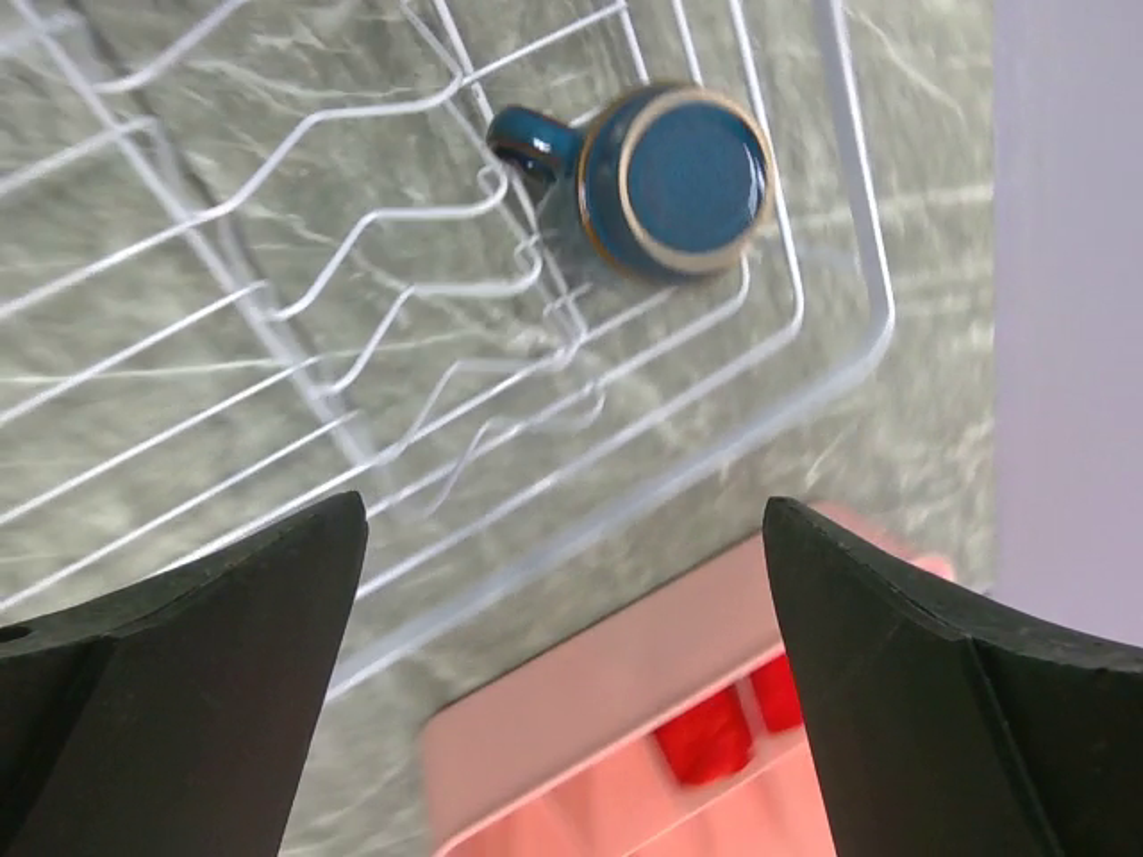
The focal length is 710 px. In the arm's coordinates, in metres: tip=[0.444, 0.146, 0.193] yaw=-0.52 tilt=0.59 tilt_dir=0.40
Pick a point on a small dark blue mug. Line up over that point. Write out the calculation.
Small dark blue mug: pixel (668, 174)
Spot straight below the gripper: (424, 314)
Error right in the image ≈ 0.058 m
Error up in the image ≈ 0.061 m
Image right, in the arm's axes = (cos(yaw), sin(yaw)) = (cos(-0.52), sin(-0.52)) = (0.868, -0.497)
Image up, in the arm's axes = (-sin(yaw), cos(yaw)) = (0.497, 0.868)
Move = error right × image right + error up × image up = 0.058 × (0.868, -0.497) + 0.061 × (0.497, 0.868) = (0.081, 0.024) m
Target = tip + move = (0.444, 0.146) + (0.081, 0.024) = (0.525, 0.170) m
Distance to move = √(0.081² + 0.024²) = 0.084 m
Lined up before the move (within 0.02 m)? 0.084 ≥ 0.02, so no
